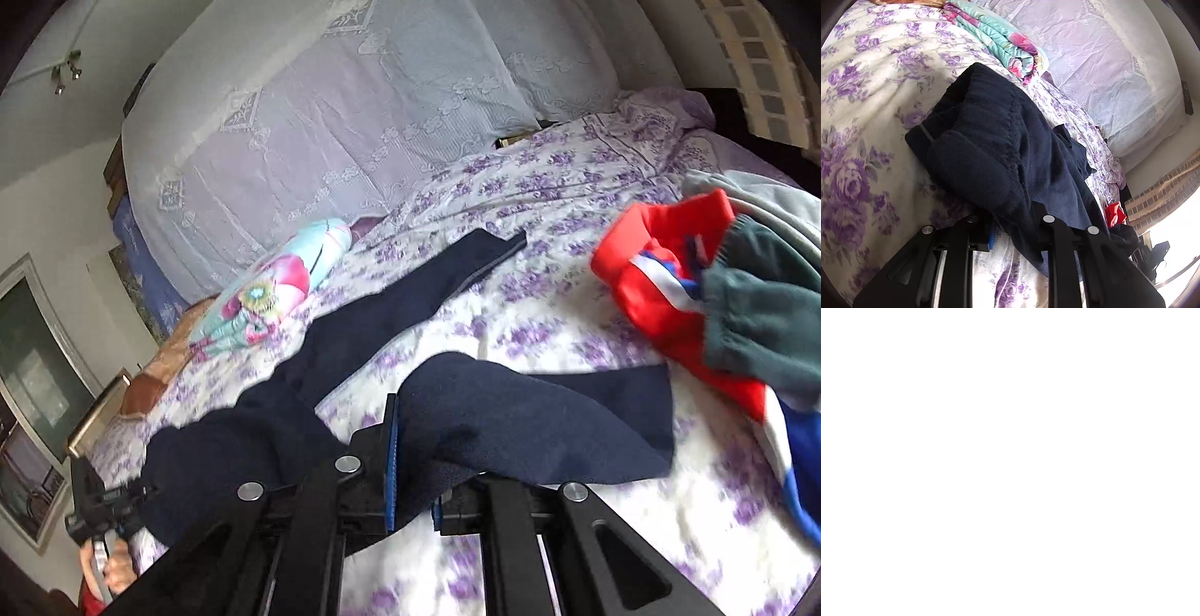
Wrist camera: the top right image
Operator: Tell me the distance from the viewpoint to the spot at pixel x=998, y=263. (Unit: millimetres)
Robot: 92 mm
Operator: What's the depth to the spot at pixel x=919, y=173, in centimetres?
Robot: 8 cm
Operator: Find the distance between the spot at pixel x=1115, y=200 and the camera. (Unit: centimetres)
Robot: 76 cm
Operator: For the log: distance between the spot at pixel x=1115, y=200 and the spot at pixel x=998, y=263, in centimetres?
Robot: 100 cm
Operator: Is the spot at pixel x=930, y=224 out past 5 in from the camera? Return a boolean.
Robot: False
